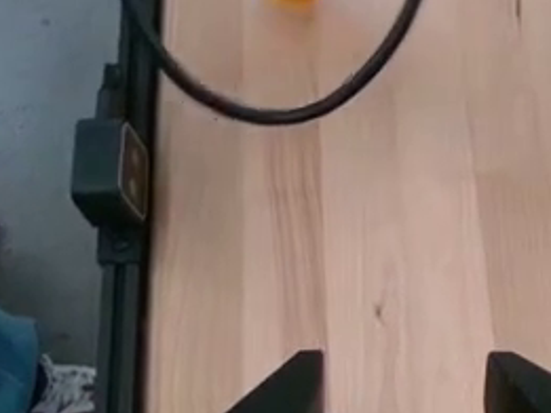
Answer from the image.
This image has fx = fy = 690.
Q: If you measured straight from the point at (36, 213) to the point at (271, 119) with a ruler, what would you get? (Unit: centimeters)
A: approx. 97 cm
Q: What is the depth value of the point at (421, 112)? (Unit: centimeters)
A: approx. 43 cm
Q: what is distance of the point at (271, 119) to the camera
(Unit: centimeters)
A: approx. 43 cm
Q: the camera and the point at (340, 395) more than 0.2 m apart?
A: yep
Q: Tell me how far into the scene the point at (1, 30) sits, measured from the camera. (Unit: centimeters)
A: approx. 146 cm
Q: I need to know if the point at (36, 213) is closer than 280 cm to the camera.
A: yep
